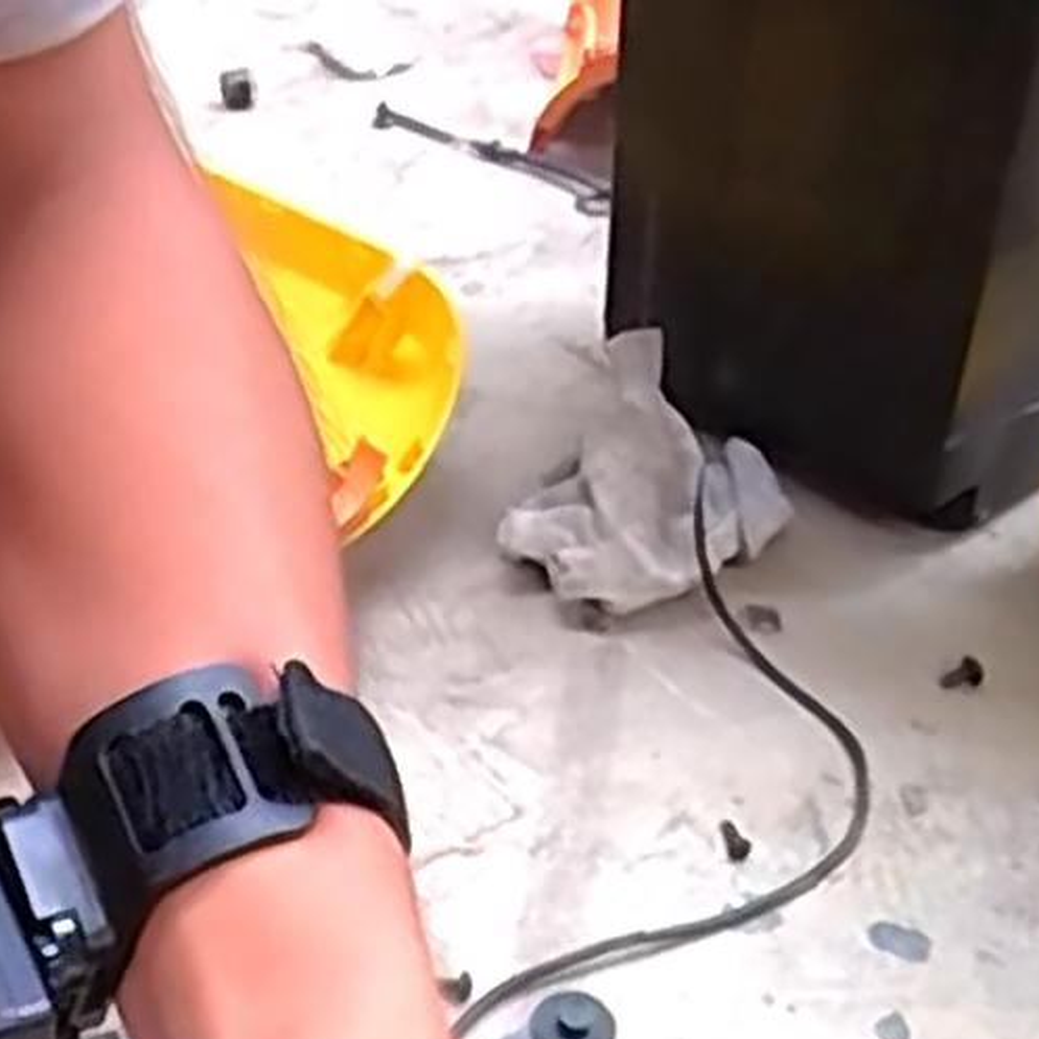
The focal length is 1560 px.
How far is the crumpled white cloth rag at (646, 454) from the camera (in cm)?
64.4
